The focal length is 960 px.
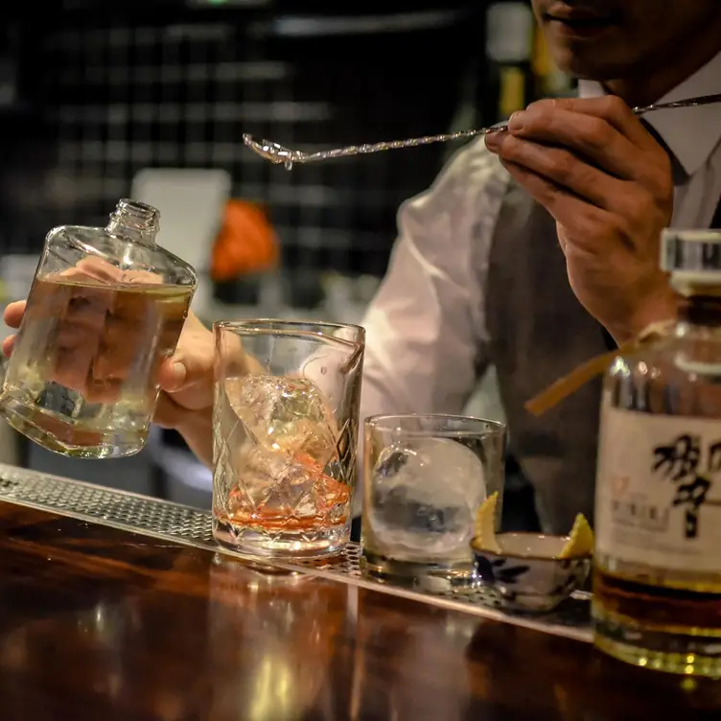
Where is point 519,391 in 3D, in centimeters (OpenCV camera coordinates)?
(22, 4, 132)

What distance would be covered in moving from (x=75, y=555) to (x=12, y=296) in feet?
8.53

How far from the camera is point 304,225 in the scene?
288 cm

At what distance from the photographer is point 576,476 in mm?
1264

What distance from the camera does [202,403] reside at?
104 centimetres

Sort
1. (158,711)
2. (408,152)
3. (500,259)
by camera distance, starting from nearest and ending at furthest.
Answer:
(158,711) < (500,259) < (408,152)

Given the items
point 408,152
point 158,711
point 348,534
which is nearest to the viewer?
point 158,711

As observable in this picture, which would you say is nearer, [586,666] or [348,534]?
[586,666]

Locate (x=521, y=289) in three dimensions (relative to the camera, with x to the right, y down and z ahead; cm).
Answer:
(22, -10, 130)

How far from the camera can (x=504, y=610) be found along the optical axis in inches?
24.4

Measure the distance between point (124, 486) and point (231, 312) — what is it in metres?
0.62

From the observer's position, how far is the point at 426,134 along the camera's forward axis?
2.64m

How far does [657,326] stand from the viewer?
0.55 m

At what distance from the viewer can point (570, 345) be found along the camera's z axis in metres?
1.25

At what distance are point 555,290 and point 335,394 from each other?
0.59m

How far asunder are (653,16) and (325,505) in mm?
661

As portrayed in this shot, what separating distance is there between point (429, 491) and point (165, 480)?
1.99 m

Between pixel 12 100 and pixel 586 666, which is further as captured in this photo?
pixel 12 100

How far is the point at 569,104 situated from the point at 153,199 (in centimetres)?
242

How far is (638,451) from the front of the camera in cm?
51

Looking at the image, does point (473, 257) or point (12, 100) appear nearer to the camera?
point (473, 257)

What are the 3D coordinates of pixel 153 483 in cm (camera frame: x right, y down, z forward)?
(-56, 33, 258)

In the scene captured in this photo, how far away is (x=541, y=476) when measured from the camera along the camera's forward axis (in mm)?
1294
